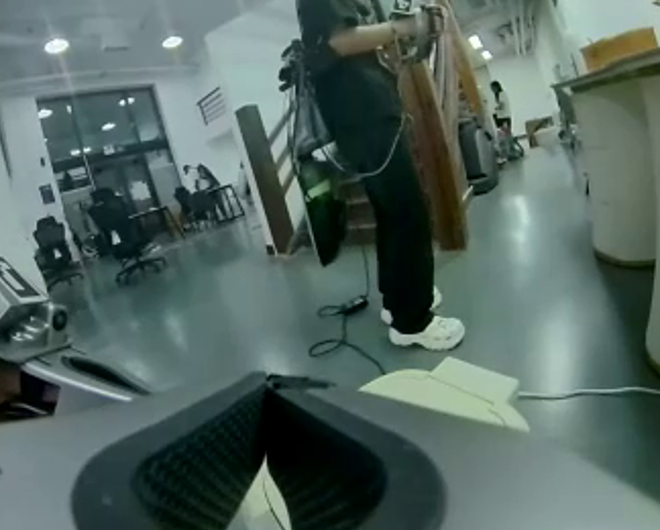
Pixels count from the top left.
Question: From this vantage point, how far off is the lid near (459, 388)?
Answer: 38 centimeters

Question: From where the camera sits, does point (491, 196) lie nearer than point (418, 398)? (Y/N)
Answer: N

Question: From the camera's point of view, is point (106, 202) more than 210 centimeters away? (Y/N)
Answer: Y

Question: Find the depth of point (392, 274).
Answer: 107 centimeters

